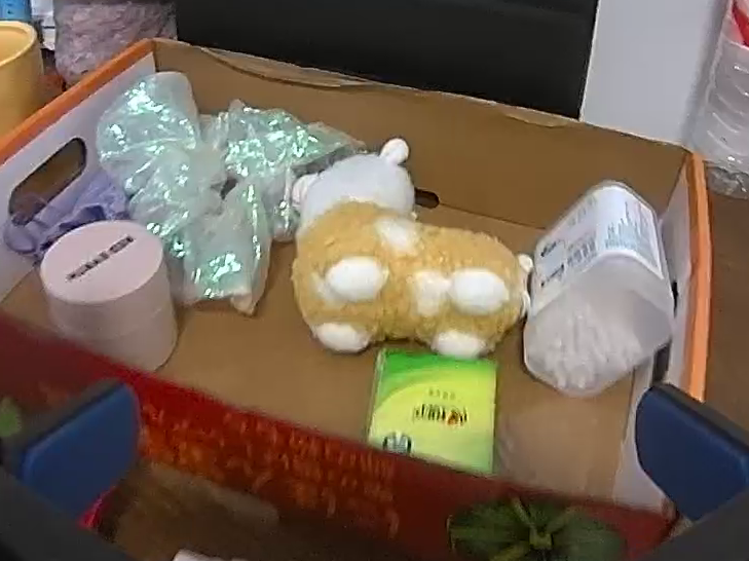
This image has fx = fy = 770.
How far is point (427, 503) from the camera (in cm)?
23.1
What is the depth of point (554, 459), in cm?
30.0
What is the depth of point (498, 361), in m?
0.342
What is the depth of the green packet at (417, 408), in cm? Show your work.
Actual span ≈ 4.8 cm
Edges: (373, 403), (495, 417)
Apparent span = √((495 − 373)² + (417 − 403)²) = 123 px
Depth = focal length × actual span ÷ apparent span = 770 × 4.8 ÷ 123 = 30.0 cm
